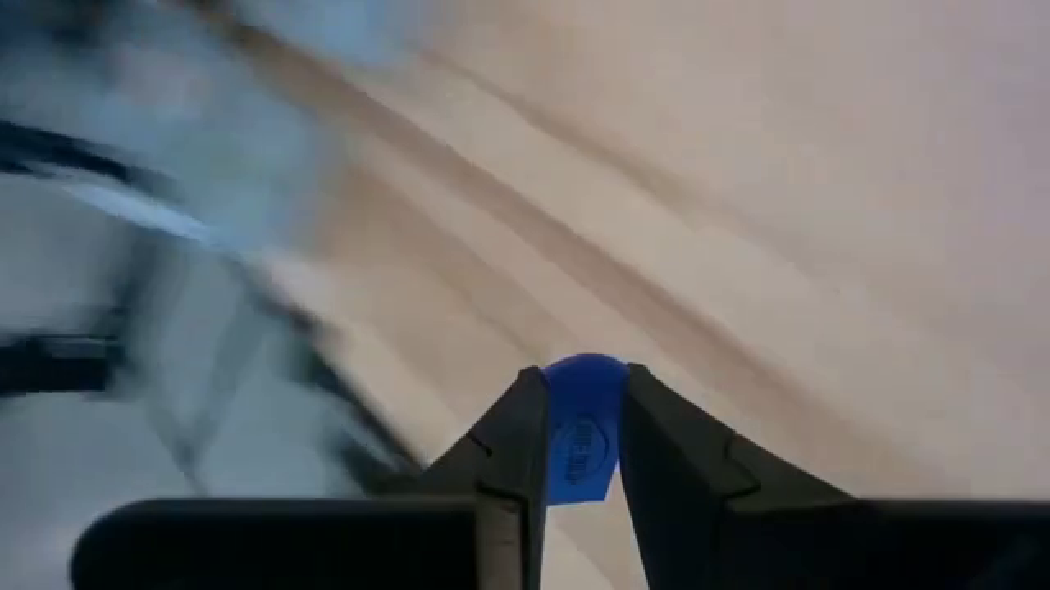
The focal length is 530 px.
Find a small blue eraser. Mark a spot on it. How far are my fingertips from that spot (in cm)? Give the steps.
Where the fingertips would meet: at (578, 388), depth: about 10.9 cm
Small blue eraser: at (579, 430), depth: about 9.7 cm
Ahead = object depth - fingertip depth = 9.7 - 10.9 = -1.2 cm
Right of the fingertips: about -0.1 cm
Down from the fingertips: about 0.6 cm
Straight-line distance = sqrt(ahead^2 + right^2 + down^2) = sqrt((-1.2)^2 + (-0.1)^2 + 0.6^2) = 1.3 cm
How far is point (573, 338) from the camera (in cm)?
28.7
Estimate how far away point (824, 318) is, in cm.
22.0
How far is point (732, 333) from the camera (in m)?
0.24
